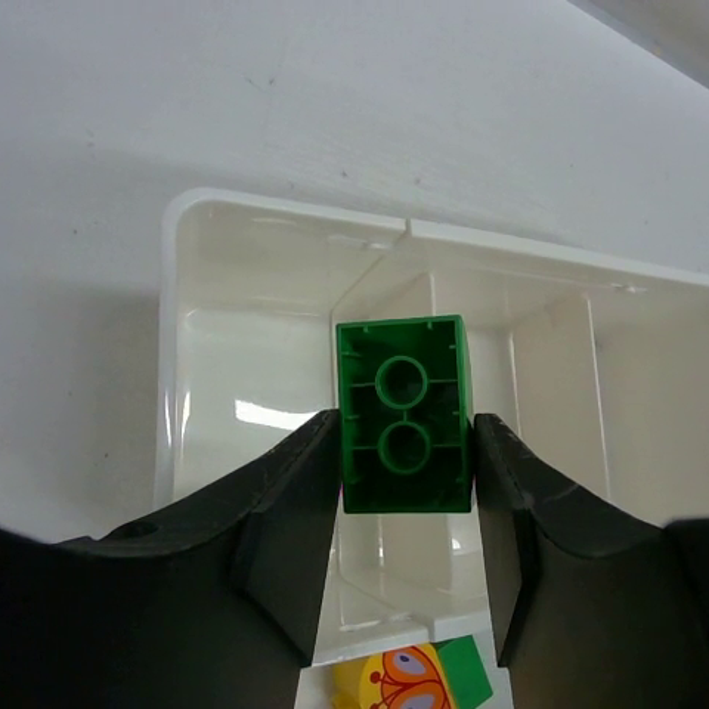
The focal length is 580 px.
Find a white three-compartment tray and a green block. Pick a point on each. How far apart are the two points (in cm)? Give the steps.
White three-compartment tray: at (615, 362), depth: about 36.2 cm
Green block: at (401, 368), depth: about 14.4 cm
Gap across the image: about 12.0 cm
Depth gap = 36.2 - 14.4 = 21.8 cm
Total distance = sqrt(gap across the image^2 + depth gap^2) = sqrt(12.0^2 + 21.8^2) = 24.9 cm
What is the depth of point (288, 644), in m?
0.095
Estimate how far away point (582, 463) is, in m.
0.276
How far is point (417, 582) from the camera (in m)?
0.236
